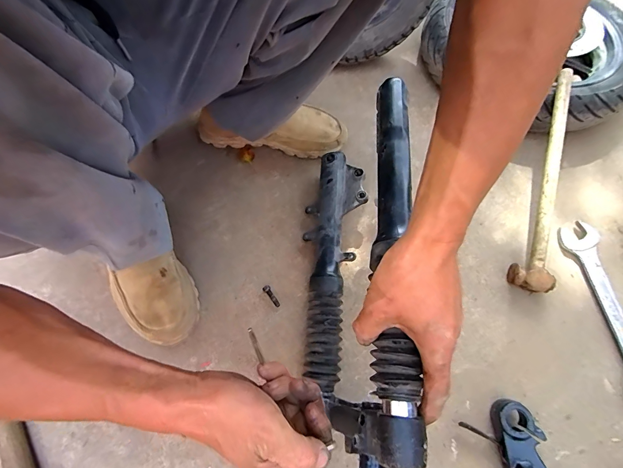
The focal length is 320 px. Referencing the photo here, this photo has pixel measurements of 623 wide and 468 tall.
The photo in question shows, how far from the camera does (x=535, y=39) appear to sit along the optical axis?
0.196 m

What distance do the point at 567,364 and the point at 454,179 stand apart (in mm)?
415

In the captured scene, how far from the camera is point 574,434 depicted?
42.6 cm

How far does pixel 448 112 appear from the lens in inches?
9.39

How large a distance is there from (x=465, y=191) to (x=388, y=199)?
0.117 m

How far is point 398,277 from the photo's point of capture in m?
0.255

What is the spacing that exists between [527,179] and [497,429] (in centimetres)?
43.7

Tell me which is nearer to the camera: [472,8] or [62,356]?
[472,8]

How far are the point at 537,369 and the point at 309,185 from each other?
0.452m

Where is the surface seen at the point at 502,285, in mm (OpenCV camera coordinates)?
(306, 82, 510)

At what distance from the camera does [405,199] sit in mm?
347

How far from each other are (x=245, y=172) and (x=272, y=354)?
33.0 centimetres

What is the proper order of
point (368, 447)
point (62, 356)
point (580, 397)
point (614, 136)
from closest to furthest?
point (62, 356) → point (368, 447) → point (580, 397) → point (614, 136)

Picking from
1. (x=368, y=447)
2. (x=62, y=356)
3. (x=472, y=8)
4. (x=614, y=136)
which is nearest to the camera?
(x=472, y=8)

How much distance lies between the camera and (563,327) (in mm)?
478

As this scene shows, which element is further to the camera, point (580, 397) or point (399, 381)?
point (580, 397)

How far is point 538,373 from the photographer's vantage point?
17.82 inches

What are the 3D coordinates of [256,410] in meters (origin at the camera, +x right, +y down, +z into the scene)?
(-0.041, 0.131, 0.237)

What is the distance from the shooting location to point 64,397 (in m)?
0.227

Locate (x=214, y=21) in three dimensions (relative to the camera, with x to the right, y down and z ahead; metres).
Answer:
(-0.091, -0.199, 0.299)

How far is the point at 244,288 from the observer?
0.504 m

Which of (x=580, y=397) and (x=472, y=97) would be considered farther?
(x=580, y=397)
